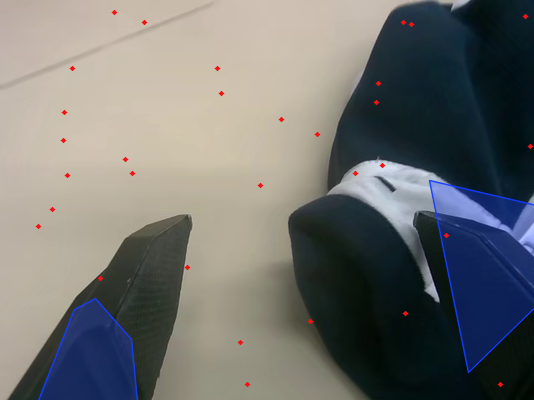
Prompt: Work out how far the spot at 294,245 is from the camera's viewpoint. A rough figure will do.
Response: 11 centimetres

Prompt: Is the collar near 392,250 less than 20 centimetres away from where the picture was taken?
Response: yep

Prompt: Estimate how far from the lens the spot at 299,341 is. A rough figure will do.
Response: 11 centimetres

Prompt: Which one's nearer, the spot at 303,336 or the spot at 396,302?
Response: the spot at 396,302

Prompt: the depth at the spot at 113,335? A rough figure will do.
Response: 6 centimetres

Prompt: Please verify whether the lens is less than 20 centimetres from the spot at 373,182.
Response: yep

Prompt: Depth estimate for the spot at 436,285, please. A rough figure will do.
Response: 9 centimetres

